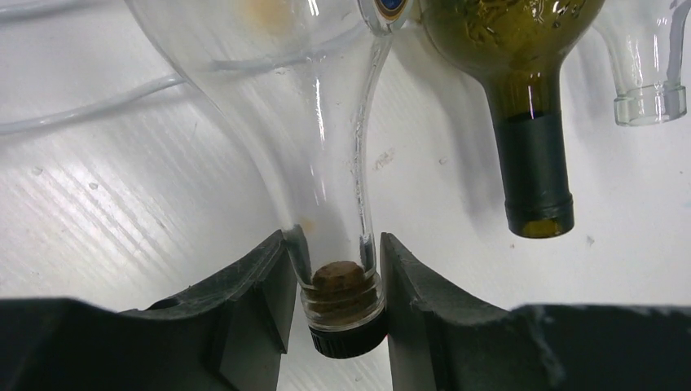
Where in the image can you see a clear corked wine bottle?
[326,122]

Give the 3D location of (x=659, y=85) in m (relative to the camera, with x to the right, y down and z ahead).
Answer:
(0.162, -0.060, 0.183)

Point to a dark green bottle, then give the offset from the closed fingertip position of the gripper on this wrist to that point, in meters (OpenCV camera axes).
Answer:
[534,163], offset (0.088, -0.033, 0.010)

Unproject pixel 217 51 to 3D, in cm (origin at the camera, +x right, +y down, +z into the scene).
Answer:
(-5.8, -6.5, 15.3)

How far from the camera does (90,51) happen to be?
5.63 inches

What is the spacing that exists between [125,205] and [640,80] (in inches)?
10.39

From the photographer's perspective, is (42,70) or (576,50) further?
(576,50)

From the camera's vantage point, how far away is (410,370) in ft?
0.222

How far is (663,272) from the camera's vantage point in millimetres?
269

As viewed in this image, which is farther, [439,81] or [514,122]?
[439,81]

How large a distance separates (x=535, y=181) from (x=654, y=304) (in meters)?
0.208

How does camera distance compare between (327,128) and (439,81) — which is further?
(439,81)

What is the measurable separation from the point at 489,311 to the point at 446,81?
154 mm

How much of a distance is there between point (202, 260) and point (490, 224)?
0.538 ft

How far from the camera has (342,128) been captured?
16.0 centimetres

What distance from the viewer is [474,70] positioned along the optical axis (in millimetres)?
149

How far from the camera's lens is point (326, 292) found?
119mm

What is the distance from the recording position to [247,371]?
7.4 centimetres

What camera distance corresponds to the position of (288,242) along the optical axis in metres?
0.128
